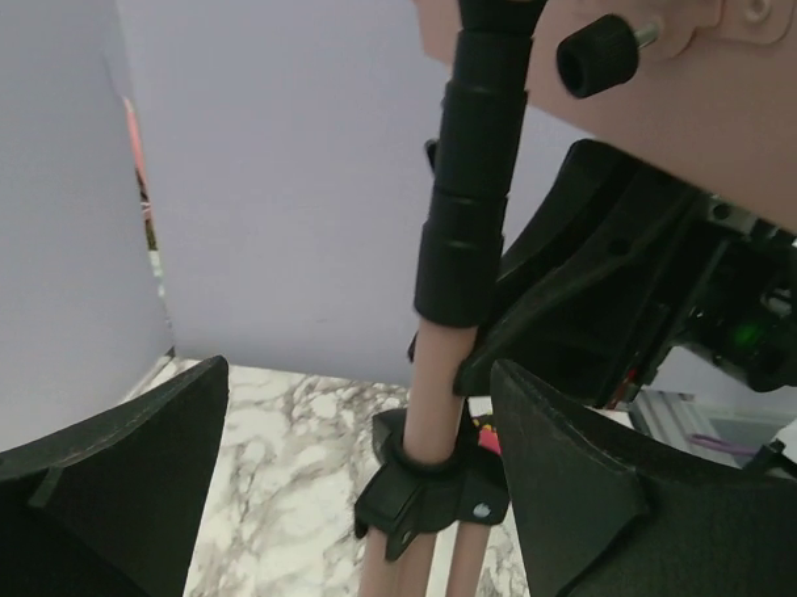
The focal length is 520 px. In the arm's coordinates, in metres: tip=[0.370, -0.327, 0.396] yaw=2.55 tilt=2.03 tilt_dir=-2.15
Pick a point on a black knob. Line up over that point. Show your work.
Black knob: pixel (600, 55)
Going straight down, the gripper lands at: (358, 574)
Gap right in the image: about 0.059 m
Gap up in the image: about 0.011 m
Image right, in the arm's axes = (cos(yaw), sin(yaw)) = (cos(2.55), sin(2.55)) = (-0.830, 0.558)
Image up, in the arm's axes = (-sin(yaw), cos(yaw)) = (-0.558, -0.830)
Move = gap right * image right + gap up * image up = 0.059 * (-0.830, 0.558) + 0.011 * (-0.558, -0.830) = (-0.055, 0.024) m
Target = tip + move = (0.370, -0.327) + (-0.055, 0.024) = (0.315, -0.303) m
Length of the move = sqrt((-0.055)^2 + 0.024^2) = 0.060 m
Already lined up (within 0.02 m)? 0.060 >= 0.02, so no
